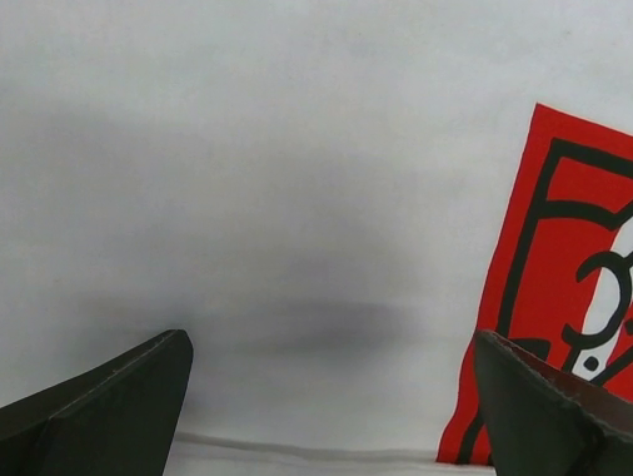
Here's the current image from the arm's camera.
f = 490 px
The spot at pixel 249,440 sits 6.6 inches from the camera.
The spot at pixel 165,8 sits 5.3 inches from the camera.
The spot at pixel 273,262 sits 6.2 inches from the camera.
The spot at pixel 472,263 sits 7.0 inches from the camera.
